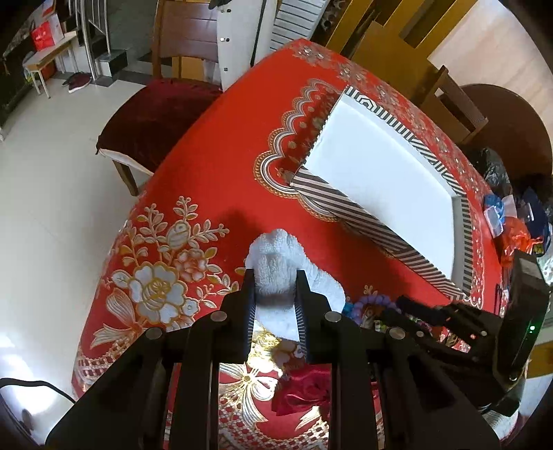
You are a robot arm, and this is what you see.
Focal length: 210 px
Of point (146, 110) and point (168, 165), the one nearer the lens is point (168, 165).
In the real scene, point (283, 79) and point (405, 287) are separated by 0.356 metres, point to point.
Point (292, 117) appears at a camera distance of 0.257 metres.
